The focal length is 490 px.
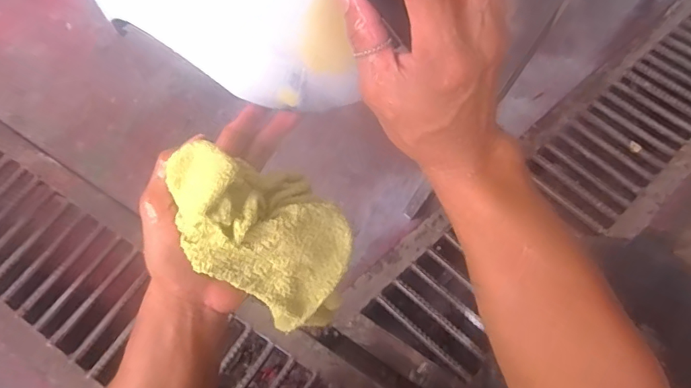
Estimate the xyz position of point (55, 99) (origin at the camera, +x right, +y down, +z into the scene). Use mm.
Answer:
(-694, -225, 1176)

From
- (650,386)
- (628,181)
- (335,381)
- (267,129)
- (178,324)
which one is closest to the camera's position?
(650,386)

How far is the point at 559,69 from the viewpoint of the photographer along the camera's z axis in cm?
121.3

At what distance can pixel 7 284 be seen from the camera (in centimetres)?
100.4

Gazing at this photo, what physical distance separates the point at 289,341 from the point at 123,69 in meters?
0.790

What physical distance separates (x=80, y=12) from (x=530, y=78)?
1149 millimetres

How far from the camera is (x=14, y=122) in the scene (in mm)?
1156

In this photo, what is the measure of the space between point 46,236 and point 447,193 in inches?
39.92

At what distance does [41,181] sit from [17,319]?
298 millimetres

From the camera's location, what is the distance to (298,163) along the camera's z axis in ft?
3.531

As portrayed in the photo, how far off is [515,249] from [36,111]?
1213mm

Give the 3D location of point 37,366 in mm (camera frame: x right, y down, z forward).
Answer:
(-575, 323, 918)

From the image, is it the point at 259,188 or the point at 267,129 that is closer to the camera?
the point at 259,188

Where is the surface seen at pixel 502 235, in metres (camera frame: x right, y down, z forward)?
(0.096, 0.026, 0.301)

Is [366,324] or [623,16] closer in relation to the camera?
[366,324]

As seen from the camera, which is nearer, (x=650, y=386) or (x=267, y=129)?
(x=650, y=386)

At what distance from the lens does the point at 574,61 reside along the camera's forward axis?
1223 millimetres

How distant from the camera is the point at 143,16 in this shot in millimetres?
564

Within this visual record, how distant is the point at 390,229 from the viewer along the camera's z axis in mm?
1006

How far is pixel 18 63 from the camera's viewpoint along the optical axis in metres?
1.221

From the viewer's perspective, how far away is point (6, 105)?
1.165 metres

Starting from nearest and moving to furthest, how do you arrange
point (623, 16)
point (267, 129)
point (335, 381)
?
1. point (267, 129)
2. point (335, 381)
3. point (623, 16)

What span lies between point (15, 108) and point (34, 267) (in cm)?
41.0
